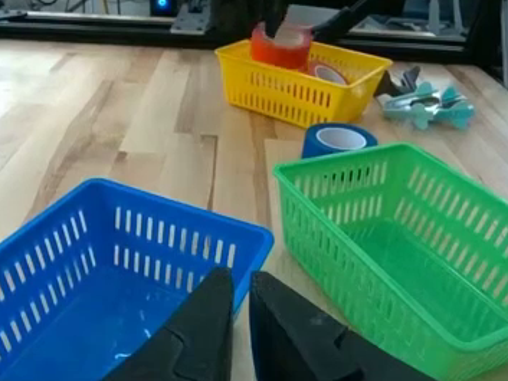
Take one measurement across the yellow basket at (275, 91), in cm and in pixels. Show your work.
Actual span ≈ 16.1 cm
Opposite edges: (224, 82), (374, 88)
Span in the image = √((374 − 224)² + (88 − 82)²) = 150 px
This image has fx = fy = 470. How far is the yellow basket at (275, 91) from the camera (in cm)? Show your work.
Depth = focal length × actual span / span in the image = 470 × 16.1 / 150 = 50.4 cm
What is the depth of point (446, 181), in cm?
30.0
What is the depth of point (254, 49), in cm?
49.8
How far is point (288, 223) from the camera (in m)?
0.306
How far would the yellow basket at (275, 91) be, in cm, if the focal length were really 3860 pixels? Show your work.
Depth = focal length × actual span / span in the image = 3860 × 16.1 / 150 = 414.3 cm
